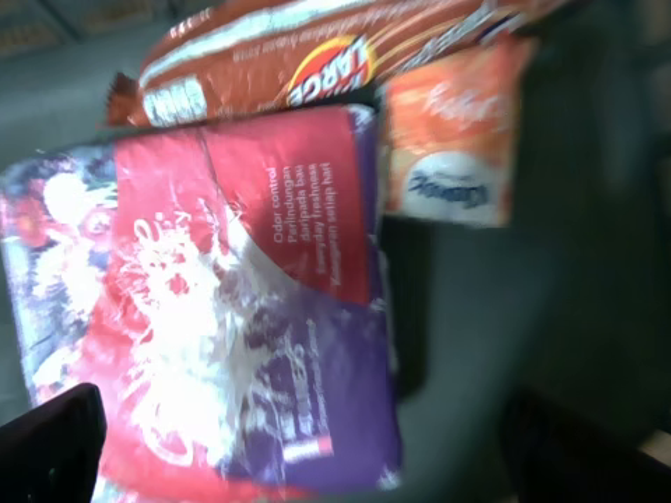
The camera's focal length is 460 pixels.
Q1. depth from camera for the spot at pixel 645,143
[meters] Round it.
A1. 0.20 meters

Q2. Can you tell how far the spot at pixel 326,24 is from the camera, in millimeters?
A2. 148 millimeters

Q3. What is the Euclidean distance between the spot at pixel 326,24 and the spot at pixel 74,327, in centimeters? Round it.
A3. 13 centimeters

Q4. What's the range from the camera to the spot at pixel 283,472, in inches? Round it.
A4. 6 inches

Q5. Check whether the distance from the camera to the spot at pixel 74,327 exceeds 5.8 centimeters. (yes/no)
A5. yes

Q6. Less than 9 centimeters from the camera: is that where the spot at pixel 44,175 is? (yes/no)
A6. no

